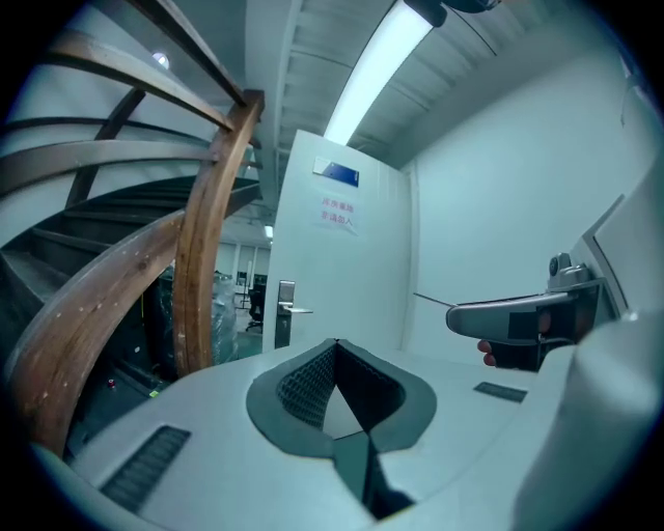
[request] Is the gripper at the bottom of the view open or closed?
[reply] The gripper looks open, with a gap between its two sides.
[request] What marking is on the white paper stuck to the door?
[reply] Pink or reddish writing
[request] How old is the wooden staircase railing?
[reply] The photo can't show how old the railing is.
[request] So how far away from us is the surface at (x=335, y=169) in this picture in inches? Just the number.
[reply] 31.7
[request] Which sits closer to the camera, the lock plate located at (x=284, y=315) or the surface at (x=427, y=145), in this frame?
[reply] lock plate located at (x=284, y=315)
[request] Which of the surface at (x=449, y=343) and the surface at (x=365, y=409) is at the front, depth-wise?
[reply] surface at (x=365, y=409)
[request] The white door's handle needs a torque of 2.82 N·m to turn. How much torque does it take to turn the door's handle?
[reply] 2.82 N·m
